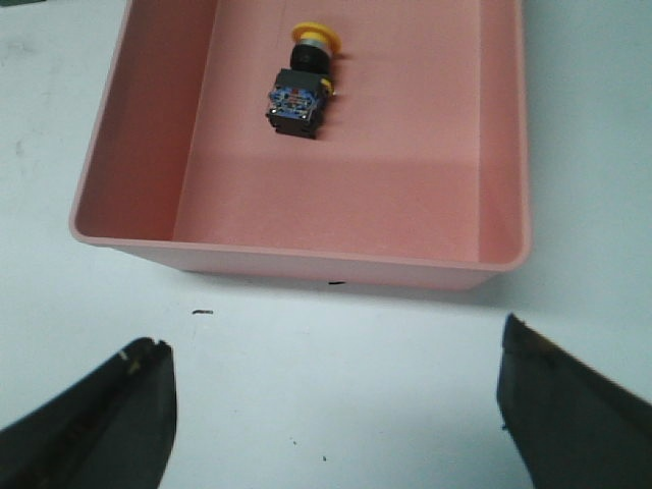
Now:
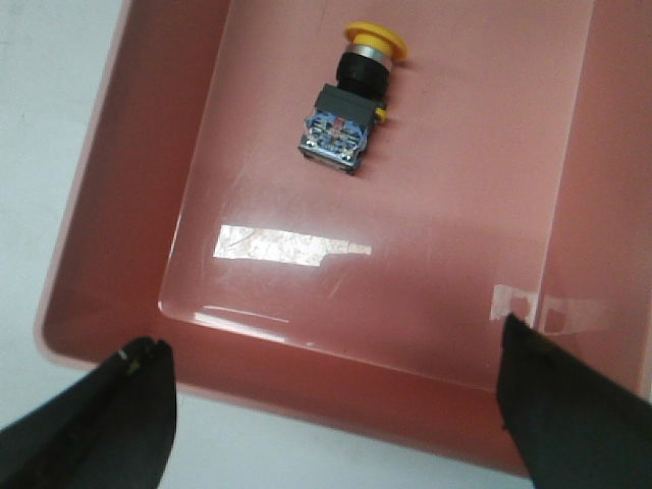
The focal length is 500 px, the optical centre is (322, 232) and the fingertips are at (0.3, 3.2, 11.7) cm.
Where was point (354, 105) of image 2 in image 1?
[305, 78]
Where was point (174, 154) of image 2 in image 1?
[174, 136]
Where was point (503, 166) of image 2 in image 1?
[433, 116]
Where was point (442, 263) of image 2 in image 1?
[396, 191]
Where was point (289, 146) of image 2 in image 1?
[263, 125]
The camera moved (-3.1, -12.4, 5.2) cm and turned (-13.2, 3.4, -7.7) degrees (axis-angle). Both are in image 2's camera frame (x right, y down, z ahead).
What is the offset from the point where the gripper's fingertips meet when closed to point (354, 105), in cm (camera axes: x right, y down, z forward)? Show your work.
Same point in image 1: (305, 78)
Lens distortion: small
With the camera's turn undone = (305, 78) rotated by (13.2, -3.4, 7.7) degrees = (303, -64)
Disparity in y = -64 - 105 = -169 px
Pixels from centre = -64 - 232 = -296 px
Depth = (focal length · move down - pixels from centre · move ahead) / disparity = (500 · (-12.4) - (-296) · 5.2) / (-169) = (-6200 - (-1539.2)) / (-169) = -4660.8 / (-169) = 27.6 cm
Right of the camera = (x - centre x) · depth / focal length = (354 - 322) · 27.6 / 500 = 1.8 cm
Down from the camera = (y - centre y) · depth / focal length = (105 - 232) · 27.6 / 500 = -7.0 cm
From the fingertips = (right, down, depth) - fingertips = (1.8, -7.0, 27.6) - (0.3, 3.2, 11.7) = (1.5, -10.2, 15.9) cm
Between the fingers? no
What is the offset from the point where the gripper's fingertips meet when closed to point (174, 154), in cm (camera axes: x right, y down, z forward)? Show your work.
Same point in image 1: (174, 136)
Lens distortion: small
With the camera's turn undone = (174, 136) rotated by (13.2, -3.4, 7.7) degrees = (152, -18)
Disparity in y = -18 - 154 = -172 px
Pixels from centre = -18 - 232 = -250 px
Depth = (focal length · move down - pixels from centre · move ahead) / disparity = (500 · (-12.4) - (-250) · 5.2) / (-172) = (-6200 - (-1300)) / (-172) = -4900 / (-172) = 28.5 cm
Right of the camera = (x - centre x) · depth / focal length = (174 - 322) · 28.5 / 500 = -8.4 cm
Down from the camera = (y - centre y) · depth / focal length = (154 - 232) · 28.5 / 500 = -4.4 cm
From the fingertips = (right, down, depth) - fingertips = (-8.4, -4.4, 28.5) - (0.3, 3.2, 11.7) = (-8.7, -7.6, 16.8) cm
Between the fingers? no
